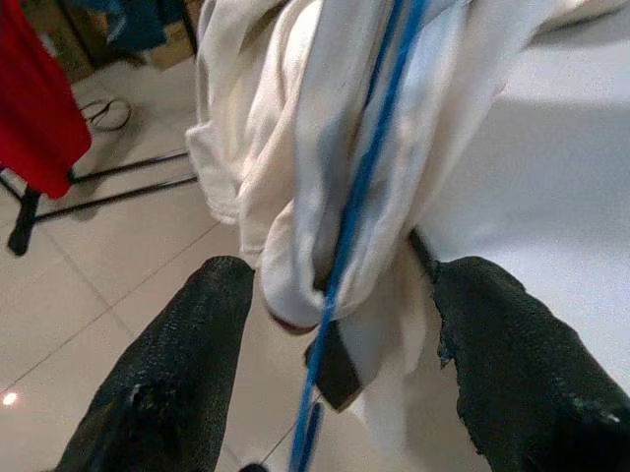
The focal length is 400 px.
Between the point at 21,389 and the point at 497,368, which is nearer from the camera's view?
the point at 497,368

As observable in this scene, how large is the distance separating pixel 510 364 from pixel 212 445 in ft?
0.179

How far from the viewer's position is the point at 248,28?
26.7cm

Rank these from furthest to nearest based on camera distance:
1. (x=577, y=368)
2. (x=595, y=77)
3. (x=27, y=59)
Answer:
(x=27, y=59), (x=595, y=77), (x=577, y=368)

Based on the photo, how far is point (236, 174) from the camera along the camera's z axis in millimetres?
294

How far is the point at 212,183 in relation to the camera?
312 millimetres

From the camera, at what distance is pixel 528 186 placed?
0.191 m

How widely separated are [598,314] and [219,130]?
0.807ft

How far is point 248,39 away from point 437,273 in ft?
0.757

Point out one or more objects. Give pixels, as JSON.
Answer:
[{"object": "cloth", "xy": [297, 265]}]

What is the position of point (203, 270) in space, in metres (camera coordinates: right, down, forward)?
(-0.025, 0.009, 0.091)

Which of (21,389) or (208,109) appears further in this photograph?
(21,389)

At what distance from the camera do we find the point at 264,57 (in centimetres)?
26.6

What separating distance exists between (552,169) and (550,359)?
16.7cm

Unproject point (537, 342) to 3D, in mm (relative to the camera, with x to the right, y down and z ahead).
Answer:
(37, 18, 65)

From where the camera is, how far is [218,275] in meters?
0.088

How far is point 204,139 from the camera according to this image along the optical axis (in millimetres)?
292

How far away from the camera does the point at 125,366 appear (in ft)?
0.202
